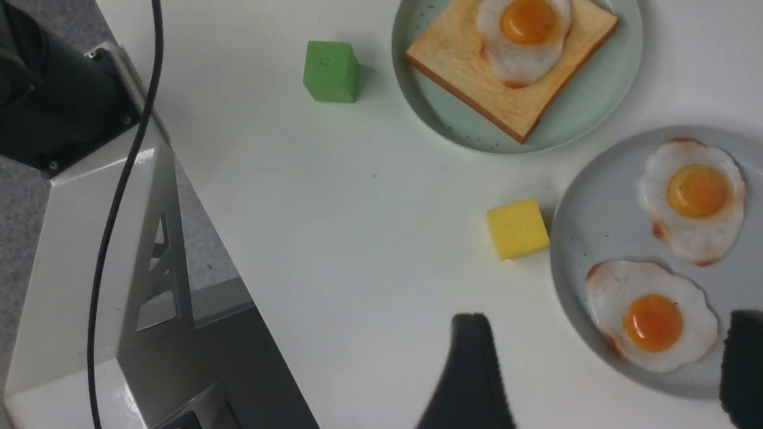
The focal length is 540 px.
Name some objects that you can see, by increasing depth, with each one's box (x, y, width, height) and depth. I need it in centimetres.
1. fried egg: [586, 260, 132, 112]; 37.2 cm
2. yellow cube: [487, 198, 63, 62]; 37.3 cm
3. fried egg: [637, 139, 109, 127]; 38.3 cm
4. gray plate: [551, 126, 212, 273]; 39.7 cm
5. fried egg: [476, 0, 95, 88]; 40.5 cm
6. green cube: [303, 41, 56, 62]; 41.5 cm
7. light green plate: [392, 0, 251, 154]; 41.6 cm
8. bread slice: [405, 0, 213, 144]; 42.0 cm

